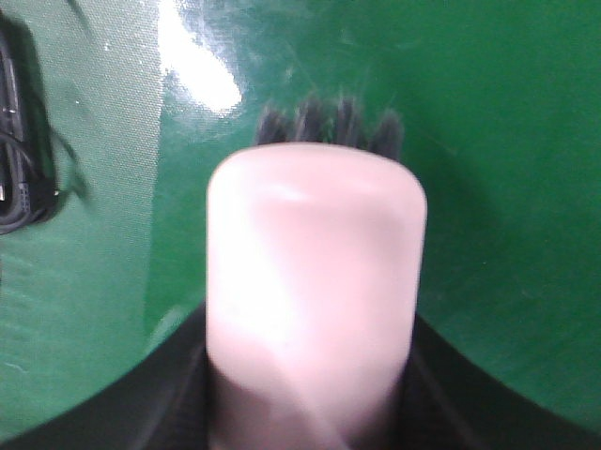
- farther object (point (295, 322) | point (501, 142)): point (501, 142)
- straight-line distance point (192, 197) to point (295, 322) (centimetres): 16
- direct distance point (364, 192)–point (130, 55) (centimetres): 17
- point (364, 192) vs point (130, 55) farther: point (130, 55)
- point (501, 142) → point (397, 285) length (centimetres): 15
